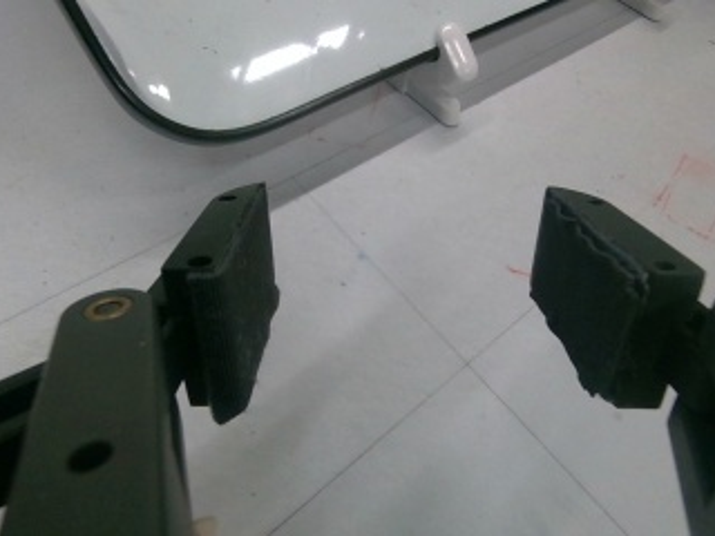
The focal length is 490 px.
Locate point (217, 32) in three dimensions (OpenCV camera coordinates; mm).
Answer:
(-42, -70, 146)

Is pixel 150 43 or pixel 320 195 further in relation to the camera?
pixel 320 195

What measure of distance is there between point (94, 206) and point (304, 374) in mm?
94

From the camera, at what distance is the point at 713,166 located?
213 mm

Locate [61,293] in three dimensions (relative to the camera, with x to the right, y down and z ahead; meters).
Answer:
(-0.090, 0.008, 0.149)

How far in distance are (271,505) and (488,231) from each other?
117 mm

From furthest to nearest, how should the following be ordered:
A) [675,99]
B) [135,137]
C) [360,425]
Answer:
1. [675,99]
2. [135,137]
3. [360,425]

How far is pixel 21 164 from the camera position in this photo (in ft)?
0.575

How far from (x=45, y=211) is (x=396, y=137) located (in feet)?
0.429

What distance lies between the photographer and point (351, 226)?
174mm

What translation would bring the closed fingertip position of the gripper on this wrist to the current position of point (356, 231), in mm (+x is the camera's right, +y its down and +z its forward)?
(-9, -9, 66)

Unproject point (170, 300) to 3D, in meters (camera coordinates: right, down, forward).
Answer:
(-0.031, 0.005, 0.082)

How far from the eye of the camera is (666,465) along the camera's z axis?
13.8 cm

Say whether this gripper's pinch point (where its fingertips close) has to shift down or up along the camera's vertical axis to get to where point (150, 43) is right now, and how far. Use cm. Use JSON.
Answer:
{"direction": "up", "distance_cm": 5.8}

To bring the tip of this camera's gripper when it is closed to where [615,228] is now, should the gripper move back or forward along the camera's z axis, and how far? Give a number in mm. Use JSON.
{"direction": "back", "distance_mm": 20}

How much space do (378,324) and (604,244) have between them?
0.269 feet

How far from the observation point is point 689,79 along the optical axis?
24.9 cm

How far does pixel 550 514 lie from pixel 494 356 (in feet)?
0.152

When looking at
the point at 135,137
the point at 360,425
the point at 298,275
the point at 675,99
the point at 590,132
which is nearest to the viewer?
the point at 360,425

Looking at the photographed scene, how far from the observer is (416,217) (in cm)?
17.9

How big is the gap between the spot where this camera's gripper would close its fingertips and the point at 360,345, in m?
0.052

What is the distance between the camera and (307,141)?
0.195 m

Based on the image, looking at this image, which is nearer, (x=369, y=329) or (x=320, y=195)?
(x=369, y=329)

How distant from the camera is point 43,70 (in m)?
0.202

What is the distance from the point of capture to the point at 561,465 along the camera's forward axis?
135 mm

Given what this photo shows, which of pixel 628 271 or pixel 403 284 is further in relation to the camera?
pixel 403 284
